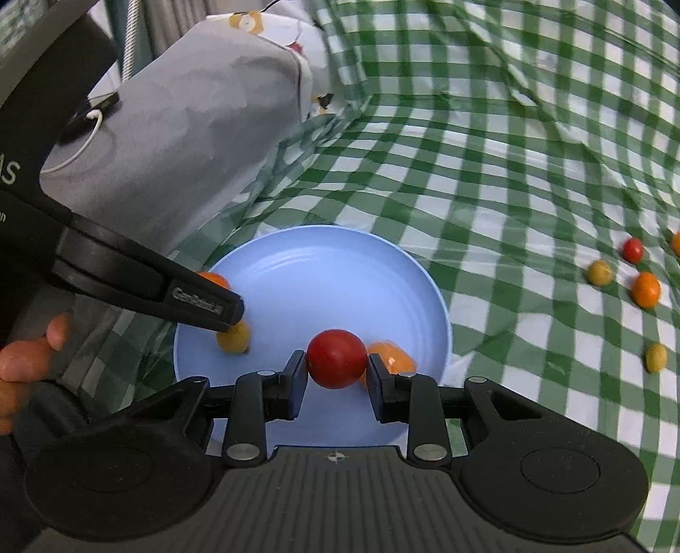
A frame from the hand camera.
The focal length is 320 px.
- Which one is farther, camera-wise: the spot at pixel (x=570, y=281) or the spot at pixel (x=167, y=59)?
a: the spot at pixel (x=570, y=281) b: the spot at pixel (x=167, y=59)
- b: the spot at pixel (x=167, y=59)
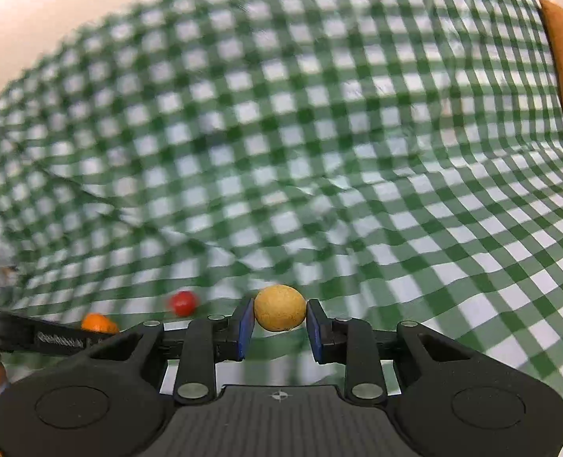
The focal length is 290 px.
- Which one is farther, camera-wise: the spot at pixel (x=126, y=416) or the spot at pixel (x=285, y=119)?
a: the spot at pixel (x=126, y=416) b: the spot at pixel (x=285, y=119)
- b: the spot at pixel (x=285, y=119)
